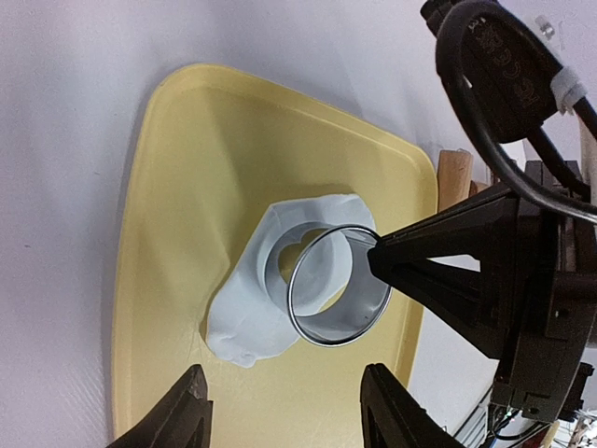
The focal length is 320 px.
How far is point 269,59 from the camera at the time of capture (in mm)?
184

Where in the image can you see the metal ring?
[337,285]

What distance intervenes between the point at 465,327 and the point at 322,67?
18.3cm

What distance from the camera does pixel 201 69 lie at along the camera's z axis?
0.515ft

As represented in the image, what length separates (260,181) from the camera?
18.0cm

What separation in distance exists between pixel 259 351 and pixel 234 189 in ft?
0.31

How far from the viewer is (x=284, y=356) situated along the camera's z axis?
0.19 metres

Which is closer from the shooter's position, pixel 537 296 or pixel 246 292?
pixel 537 296

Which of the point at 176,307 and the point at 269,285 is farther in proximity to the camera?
the point at 269,285

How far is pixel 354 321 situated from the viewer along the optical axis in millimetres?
161

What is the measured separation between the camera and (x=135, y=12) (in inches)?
5.56

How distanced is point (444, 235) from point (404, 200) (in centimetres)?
13.1

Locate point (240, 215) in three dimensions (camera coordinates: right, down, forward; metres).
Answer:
(-0.028, -0.002, 0.174)

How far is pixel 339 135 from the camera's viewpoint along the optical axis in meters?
0.21

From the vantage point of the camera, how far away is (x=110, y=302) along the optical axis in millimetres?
139

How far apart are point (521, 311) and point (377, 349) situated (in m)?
0.16

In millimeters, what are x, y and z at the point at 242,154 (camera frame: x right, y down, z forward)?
(-27, -36, 175)

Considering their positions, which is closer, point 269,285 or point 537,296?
point 537,296

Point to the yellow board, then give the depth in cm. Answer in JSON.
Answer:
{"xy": [177, 214], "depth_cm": 15.6}
